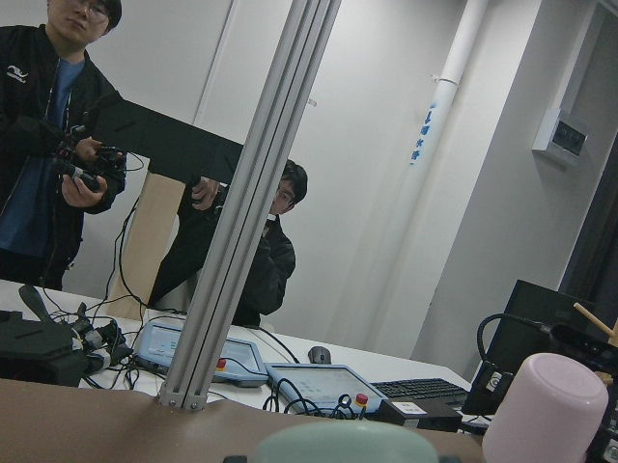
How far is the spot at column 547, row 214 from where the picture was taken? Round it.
2.73 m
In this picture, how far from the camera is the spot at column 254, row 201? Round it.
0.66 m
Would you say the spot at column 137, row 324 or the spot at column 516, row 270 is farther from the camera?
The spot at column 516, row 270
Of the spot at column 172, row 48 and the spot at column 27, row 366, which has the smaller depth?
The spot at column 27, row 366
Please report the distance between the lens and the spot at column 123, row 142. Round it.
1.12 m
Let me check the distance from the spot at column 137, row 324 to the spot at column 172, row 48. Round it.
1.71 m
